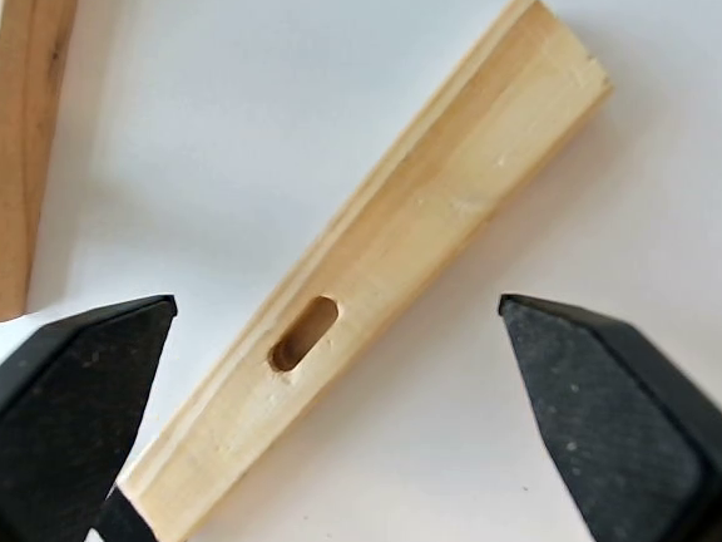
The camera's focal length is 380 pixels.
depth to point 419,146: 4in
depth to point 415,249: 4in
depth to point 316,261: 5in
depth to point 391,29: 5in
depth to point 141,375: 3in
